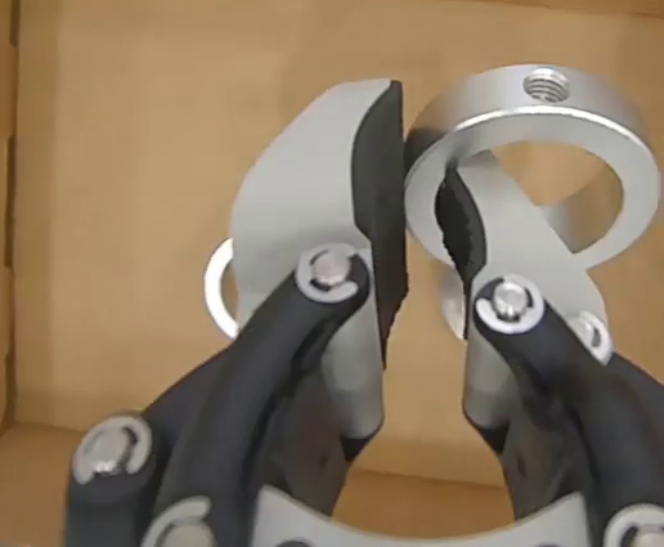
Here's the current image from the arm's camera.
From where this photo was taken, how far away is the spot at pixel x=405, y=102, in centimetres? 24 centimetres.
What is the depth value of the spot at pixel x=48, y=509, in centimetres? 27 centimetres.
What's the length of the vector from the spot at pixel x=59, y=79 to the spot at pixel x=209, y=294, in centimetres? 11 centimetres.
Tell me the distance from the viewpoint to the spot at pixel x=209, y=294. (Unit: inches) 10 inches.
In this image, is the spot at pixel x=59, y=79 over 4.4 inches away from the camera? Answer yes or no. Yes.
